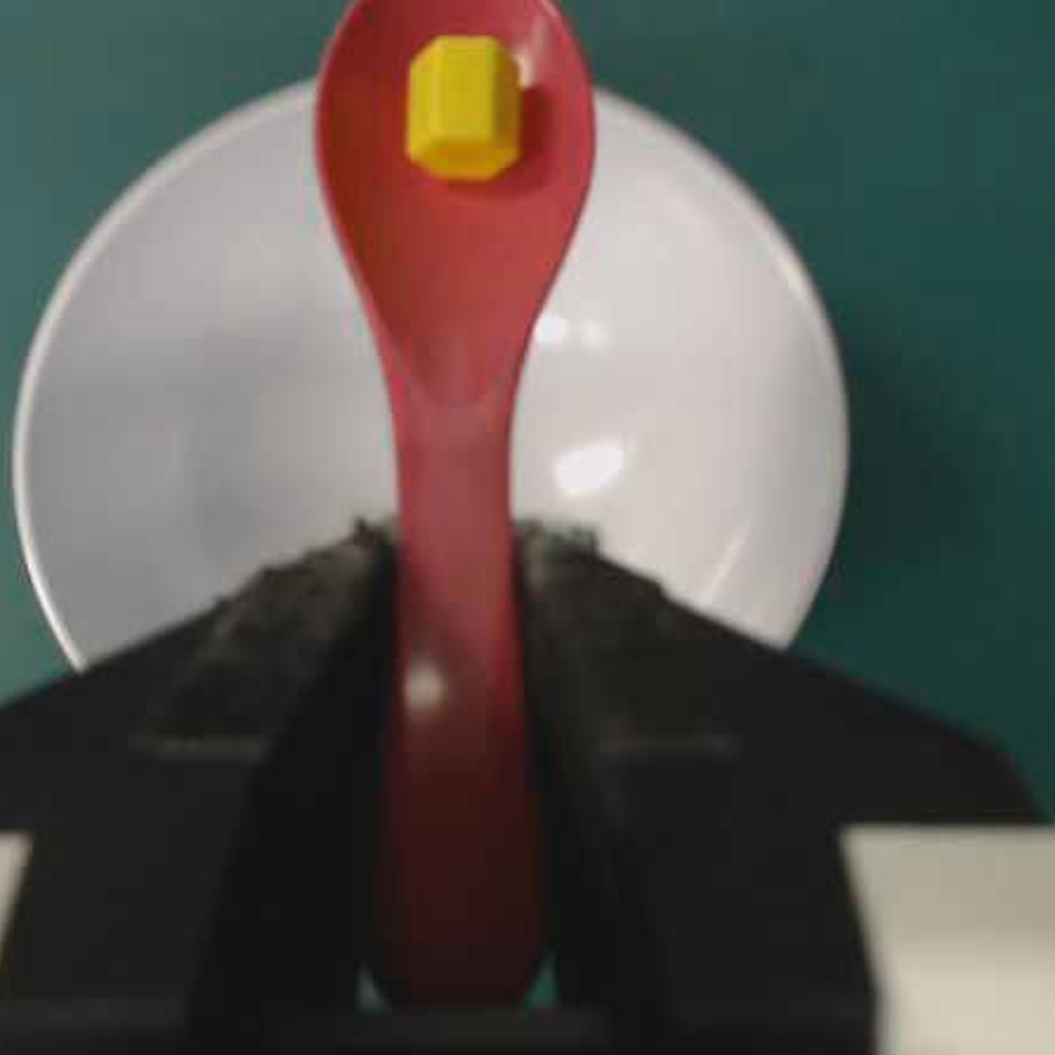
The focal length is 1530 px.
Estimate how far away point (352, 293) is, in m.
0.330
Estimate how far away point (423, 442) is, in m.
0.156
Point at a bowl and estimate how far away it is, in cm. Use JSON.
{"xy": [206, 418], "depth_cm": 32.1}
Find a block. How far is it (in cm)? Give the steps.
Position in the image: (459, 109)
Opposite edges: (463, 36), (463, 180)
Size in the image = 180 - 36 = 144 px
True size: about 1.4 cm
Distance = focal length * true size / size in the image = 1530 * 1.4 / 144 = 14.9 cm
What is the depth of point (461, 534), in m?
0.154
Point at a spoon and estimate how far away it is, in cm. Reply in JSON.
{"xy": [456, 374], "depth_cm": 15.7}
